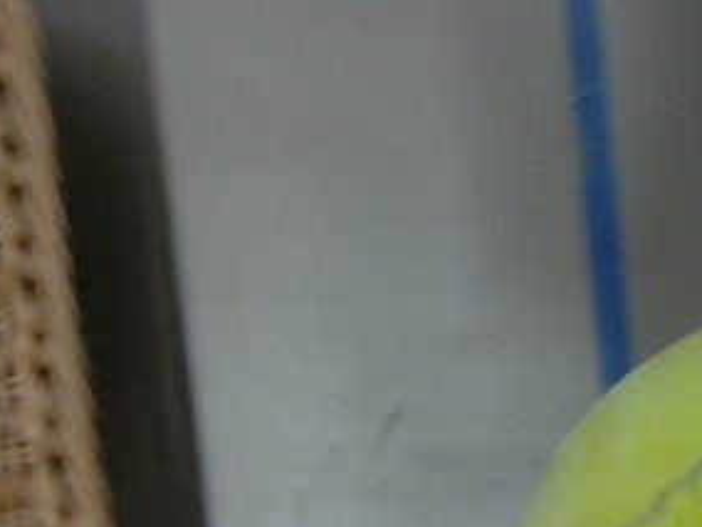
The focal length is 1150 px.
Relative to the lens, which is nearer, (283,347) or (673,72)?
(673,72)

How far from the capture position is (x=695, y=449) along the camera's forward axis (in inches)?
4.81

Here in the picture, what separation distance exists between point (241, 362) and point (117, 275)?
0.146ft

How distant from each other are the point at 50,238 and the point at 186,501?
3.99 inches

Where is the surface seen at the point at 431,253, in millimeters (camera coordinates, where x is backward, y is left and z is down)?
(-335, -23, -3)

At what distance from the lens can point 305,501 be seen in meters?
0.345

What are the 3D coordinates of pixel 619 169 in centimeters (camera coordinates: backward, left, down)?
(-32.5, -7.7, -2.7)

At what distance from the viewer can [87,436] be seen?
29.9 centimetres

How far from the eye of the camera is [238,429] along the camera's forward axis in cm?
34.7

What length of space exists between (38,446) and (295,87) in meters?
0.122

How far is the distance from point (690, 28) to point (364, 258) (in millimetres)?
114

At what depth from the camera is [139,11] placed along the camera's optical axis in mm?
344

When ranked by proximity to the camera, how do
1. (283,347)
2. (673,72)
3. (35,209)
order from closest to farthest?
(35,209) < (673,72) < (283,347)

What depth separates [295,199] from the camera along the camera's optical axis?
34.0cm

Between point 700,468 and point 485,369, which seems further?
point 485,369

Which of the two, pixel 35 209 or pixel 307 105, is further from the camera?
pixel 307 105

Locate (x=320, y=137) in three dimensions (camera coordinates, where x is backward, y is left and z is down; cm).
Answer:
(-33.8, 0.9, -3.6)

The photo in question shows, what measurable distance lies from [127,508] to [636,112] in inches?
7.57

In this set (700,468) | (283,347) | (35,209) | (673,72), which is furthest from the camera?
(283,347)

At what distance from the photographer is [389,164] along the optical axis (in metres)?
0.335

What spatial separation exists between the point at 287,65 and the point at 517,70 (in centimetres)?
6.6

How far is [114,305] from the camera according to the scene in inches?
13.80

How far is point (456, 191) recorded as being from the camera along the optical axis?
0.332 meters
